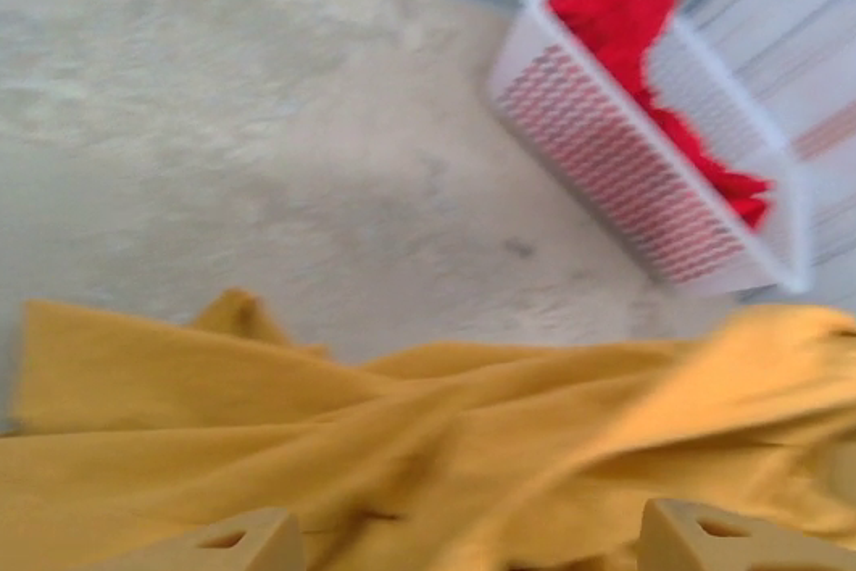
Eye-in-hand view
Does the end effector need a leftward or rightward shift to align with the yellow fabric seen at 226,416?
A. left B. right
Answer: A
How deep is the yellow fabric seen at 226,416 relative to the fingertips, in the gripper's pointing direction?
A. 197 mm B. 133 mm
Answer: B
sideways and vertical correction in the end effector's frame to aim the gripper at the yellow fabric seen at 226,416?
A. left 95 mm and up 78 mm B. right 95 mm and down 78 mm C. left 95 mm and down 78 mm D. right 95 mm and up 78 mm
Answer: C
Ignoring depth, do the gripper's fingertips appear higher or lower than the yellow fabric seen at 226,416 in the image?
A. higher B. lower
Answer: B
